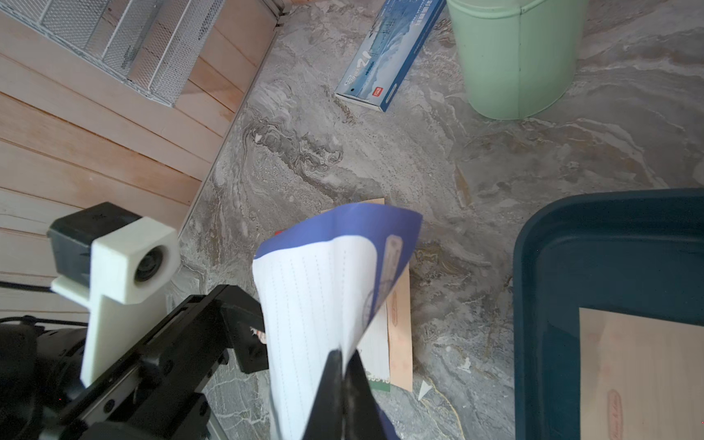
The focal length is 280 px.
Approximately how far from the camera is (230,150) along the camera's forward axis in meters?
0.602

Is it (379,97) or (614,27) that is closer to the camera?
(614,27)

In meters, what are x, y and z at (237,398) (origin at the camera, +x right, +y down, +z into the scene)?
(-0.170, 0.246, 0.411)

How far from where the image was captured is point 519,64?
0.789 feet

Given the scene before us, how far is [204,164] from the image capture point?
65.5cm

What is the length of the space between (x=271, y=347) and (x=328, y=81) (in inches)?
18.53

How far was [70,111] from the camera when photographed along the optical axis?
1.520ft

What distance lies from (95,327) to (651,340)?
1.205 ft

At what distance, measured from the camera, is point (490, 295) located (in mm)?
281

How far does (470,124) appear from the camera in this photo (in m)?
0.335

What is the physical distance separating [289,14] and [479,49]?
0.562 m

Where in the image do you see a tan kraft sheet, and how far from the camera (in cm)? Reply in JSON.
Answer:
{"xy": [668, 371], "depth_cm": 21.1}

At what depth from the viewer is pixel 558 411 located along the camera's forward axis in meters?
0.233

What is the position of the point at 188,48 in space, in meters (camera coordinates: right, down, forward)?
(-0.295, -0.288, 0.474)

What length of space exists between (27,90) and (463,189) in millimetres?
681

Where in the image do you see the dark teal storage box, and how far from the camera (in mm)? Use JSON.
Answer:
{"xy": [606, 255], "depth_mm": 239}

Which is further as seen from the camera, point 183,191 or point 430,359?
point 183,191

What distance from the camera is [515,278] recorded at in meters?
0.215

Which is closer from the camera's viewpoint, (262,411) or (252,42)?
(262,411)
